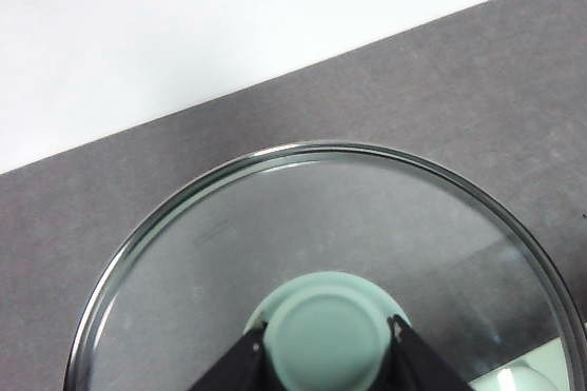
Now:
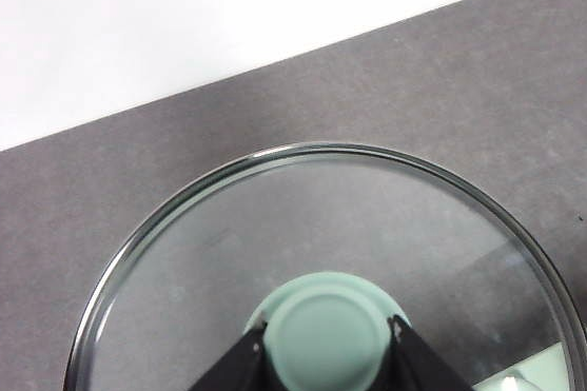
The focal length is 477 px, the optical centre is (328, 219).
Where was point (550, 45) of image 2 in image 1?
[552, 50]
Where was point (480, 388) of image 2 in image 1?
[486, 375]
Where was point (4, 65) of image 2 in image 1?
[34, 83]
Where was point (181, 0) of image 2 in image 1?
[198, 18]
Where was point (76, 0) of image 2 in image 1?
[101, 21]
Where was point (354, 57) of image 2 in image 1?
[362, 66]
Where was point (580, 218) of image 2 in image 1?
[584, 216]
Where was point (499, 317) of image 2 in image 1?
[506, 312]
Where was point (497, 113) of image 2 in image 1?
[501, 116]
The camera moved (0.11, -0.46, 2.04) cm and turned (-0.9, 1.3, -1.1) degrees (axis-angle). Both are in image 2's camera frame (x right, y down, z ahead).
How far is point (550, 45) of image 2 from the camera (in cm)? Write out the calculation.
Match in image 1: (552, 50)
Lens distortion: small
Without the rotation = (552, 50) rotated by (0.9, -1.3, 1.1) degrees = (543, 48)
Disparity in x = 543 - 550 = -7 px, too small to triangulate
Estimated depth ≈ 54.3 cm
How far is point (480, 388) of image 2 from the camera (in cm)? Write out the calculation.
Match in image 1: (486, 375)
Lens distortion: small
Without the rotation = (486, 375) rotated by (0.9, -1.3, 1.1) degrees = (470, 369)
Disparity in y = 369 - 388 = -19 px
Pixels from centre = 369 - 219 = 150 px
Depth = (focal length * move down - pixels from centre * move ahead) / disparity = (477 * (-0.46) - 150 * 2.04) / (-19) = (-219.42 - 306) / (-19) = -525.42 / (-19) = 27.7 cm
